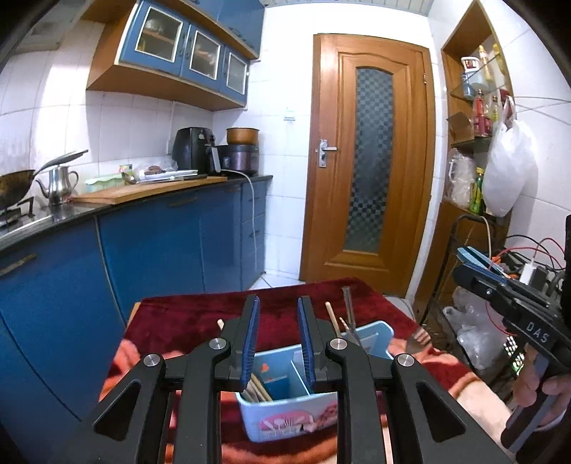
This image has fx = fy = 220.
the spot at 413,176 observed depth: 121.2 cm
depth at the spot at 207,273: 101.9 cm
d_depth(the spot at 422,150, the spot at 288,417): 97.4 cm
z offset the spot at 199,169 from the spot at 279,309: 63.3 cm
